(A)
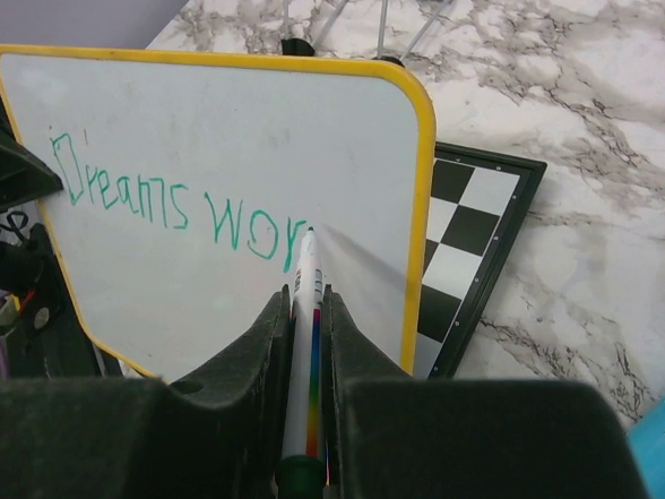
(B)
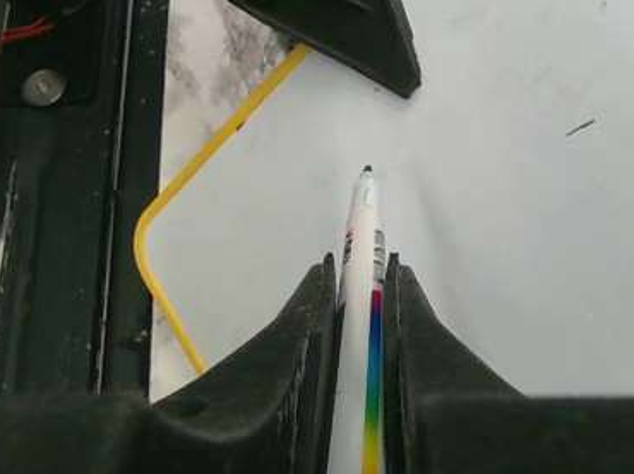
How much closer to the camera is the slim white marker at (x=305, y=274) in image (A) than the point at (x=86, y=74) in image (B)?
0.327 m
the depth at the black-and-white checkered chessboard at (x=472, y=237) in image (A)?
0.340 m
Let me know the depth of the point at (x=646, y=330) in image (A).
0.285 m
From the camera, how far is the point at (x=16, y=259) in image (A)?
0.591 m
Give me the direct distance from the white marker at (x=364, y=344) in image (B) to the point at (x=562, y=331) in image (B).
0.142 m
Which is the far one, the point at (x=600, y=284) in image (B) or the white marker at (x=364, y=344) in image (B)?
the point at (x=600, y=284) in image (B)
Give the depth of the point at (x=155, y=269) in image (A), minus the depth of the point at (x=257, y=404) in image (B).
0.248 m
